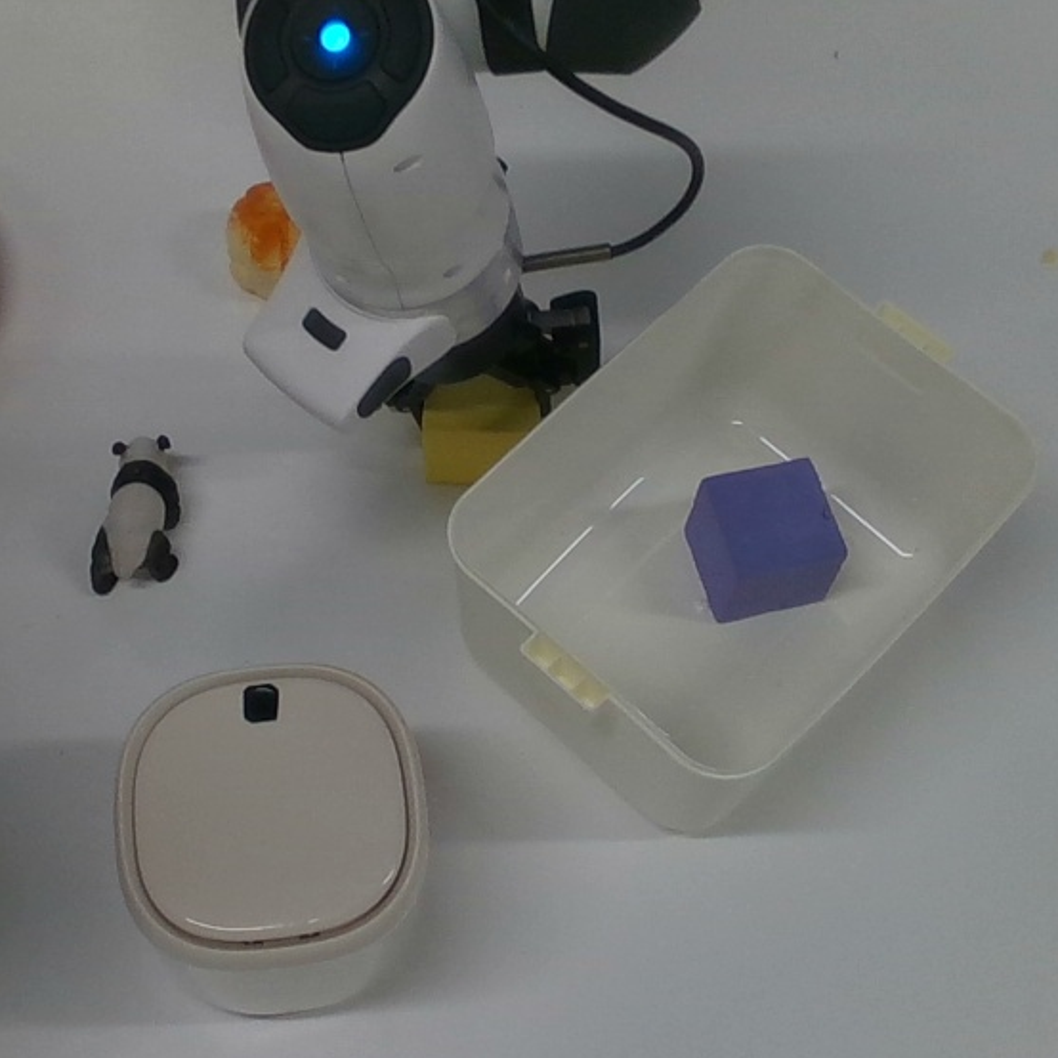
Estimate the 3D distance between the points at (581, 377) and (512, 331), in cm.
8.7
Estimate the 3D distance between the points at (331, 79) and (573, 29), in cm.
11.5
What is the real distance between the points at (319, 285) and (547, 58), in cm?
13.5
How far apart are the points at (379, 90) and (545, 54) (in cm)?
11.0
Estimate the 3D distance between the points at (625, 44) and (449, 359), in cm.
17.4
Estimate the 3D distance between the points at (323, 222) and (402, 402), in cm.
24.8
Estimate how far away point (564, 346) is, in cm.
83.8
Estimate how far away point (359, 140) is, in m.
0.60
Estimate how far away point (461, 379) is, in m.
0.80
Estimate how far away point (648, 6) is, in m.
0.65
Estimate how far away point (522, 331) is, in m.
0.82
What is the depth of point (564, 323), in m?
0.83
